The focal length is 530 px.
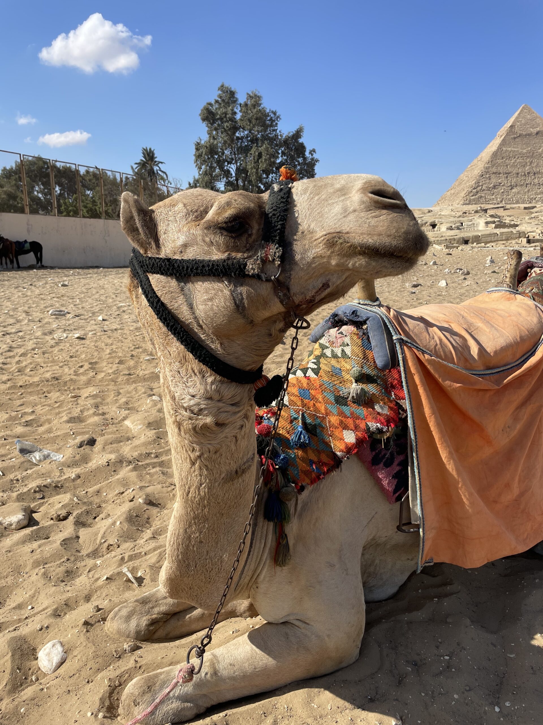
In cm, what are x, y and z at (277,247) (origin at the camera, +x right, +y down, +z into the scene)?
(2, -34, 158)

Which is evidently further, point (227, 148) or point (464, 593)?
point (227, 148)

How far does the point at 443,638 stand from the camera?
243 centimetres

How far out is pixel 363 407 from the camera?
2.42 meters

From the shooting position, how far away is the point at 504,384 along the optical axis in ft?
8.61

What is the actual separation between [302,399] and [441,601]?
125 centimetres

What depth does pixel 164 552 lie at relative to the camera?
3.15m

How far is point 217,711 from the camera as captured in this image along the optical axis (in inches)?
84.2

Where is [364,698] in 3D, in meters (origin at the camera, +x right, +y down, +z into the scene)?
(0.37, 1.34, 2.12)

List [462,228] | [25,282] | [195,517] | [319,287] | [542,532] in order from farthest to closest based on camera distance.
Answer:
[462,228]
[25,282]
[542,532]
[195,517]
[319,287]

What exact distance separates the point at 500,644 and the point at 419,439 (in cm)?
102

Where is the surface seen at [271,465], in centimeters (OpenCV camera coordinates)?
(0, 45, 229)

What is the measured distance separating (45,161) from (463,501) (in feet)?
81.7

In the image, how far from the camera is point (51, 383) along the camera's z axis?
5.96 m

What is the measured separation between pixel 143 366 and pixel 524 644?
517cm

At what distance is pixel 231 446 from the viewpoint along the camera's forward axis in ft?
5.95

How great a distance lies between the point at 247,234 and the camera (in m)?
1.62

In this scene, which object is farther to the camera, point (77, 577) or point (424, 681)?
point (77, 577)

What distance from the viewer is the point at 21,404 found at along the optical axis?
5.33 meters

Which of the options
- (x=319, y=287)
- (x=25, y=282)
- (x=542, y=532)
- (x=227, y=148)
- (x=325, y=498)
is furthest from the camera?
(x=227, y=148)

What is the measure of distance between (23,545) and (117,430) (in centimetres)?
165

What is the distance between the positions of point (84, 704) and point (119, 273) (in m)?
19.1

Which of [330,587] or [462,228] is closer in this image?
[330,587]
